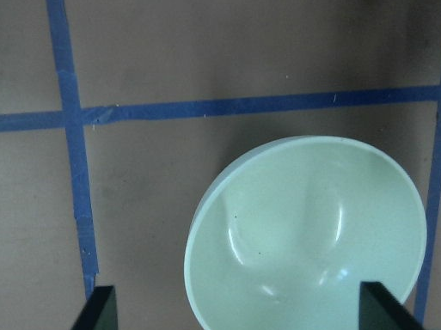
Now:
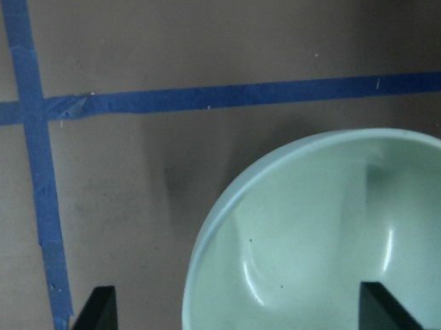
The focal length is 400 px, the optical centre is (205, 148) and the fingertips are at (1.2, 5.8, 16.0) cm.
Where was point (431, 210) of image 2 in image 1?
[370, 196]
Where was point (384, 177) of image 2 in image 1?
[337, 171]
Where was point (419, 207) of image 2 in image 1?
[363, 193]
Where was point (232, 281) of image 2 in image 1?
[221, 248]
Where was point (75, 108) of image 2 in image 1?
[104, 116]
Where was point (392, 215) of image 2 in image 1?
[344, 199]
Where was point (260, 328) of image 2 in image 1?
[243, 284]
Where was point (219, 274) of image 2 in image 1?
[211, 242]
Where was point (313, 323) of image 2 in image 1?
[283, 281]
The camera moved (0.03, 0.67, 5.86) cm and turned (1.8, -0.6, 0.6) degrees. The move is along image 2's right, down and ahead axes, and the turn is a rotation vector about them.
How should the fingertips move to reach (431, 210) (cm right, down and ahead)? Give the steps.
In image 1: (370, 196)
Lens distortion: small
Without the rotation = (370, 196) rotated by (-1.8, 0.6, -0.6) degrees = (376, 207)
Shift in x = 376 - 431 = -55 px
Pixels from centre = 376 - 205 = 171 px
Depth = (focal length * move right - pixels from centre * move ahead) / shift = (400 * 0.03 - 171 * 5.86) / (-55) = (12 - 1002.06) / (-55) = -990.06 / (-55) = 18.0 cm
Right of the camera = (x - centre x) * depth / focal length = (431 - 205) * 18.0 / 400 = 10.2 cm
Down from the camera = (y - centre y) * depth / focal length = (210 - 148) * 18.0 / 400 = 2.8 cm
Offset = (right, down, depth) - fingertips = (10.2, 2.8, 18.0) - (1.2, 5.8, 16.0) = (9.0, -3.0, 2.0) cm
Between the fingers? no
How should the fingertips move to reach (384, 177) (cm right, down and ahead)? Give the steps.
In image 1: (337, 171)
Lens distortion: small
Without the rotation = (337, 171) rotated by (-1.8, 0.6, -0.6) degrees = (342, 182)
Shift in x = 342 - 384 = -42 px
Pixels from centre = 342 - 205 = 137 px
Depth = (focal length * move right - pixels from centre * move ahead) / shift = (400 * 0.03 - 137 * 5.86) / (-42) = (12 - 802.82) / (-42) = -790.82 / (-42) = 18.8 cm
Right of the camera = (x - centre x) * depth / focal length = (384 - 205) * 18.8 / 400 = 8.4 cm
Down from the camera = (y - centre y) * depth / focal length = (177 - 148) * 18.8 / 400 = 1.4 cm
Offset = (right, down, depth) - fingertips = (8.4, 1.4, 18.8) - (1.2, 5.8, 16.0) = (7.2, -4.4, 2.8) cm
Between the fingers? no
